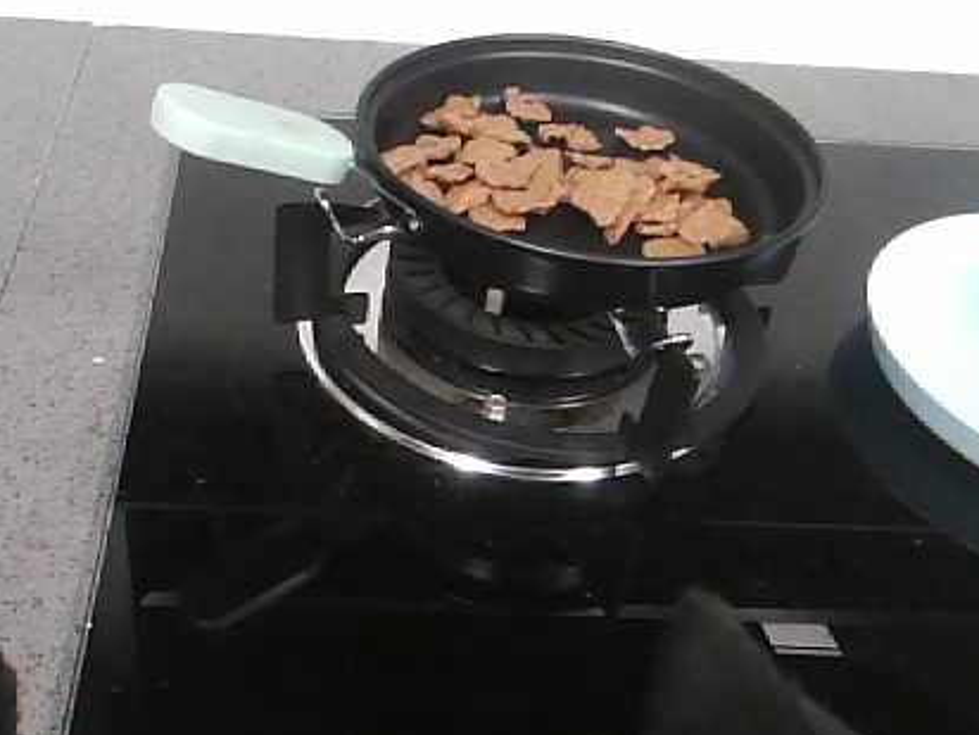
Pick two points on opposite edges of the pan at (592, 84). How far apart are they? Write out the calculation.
Real span: about 22.3 cm
Edges: (152, 110), (820, 206)
Apparent span = sqrt((820 - 152)^2 + (206 - 110)^2) = 675 px
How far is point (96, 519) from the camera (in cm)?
38.5
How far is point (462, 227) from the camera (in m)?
0.361
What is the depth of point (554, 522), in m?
0.395
